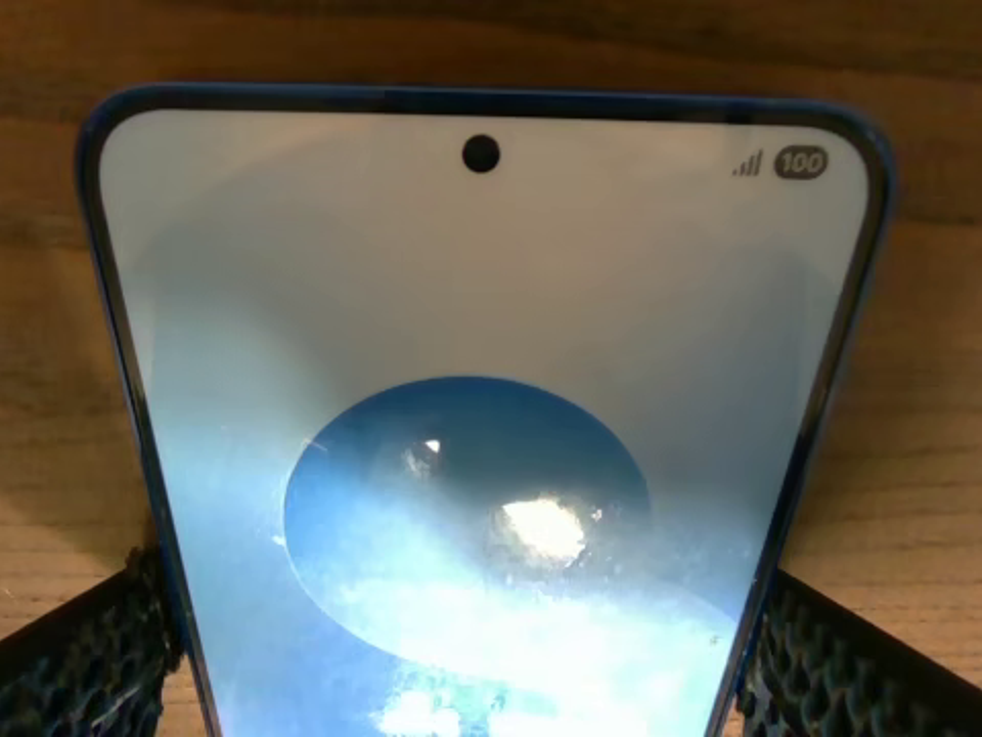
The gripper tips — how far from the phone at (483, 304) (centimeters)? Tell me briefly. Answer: The Euclidean distance from the gripper fingertips to the phone at (483, 304) is 4.9 centimeters.
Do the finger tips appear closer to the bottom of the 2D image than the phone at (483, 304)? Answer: Yes.
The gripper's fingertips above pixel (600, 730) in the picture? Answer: Yes.
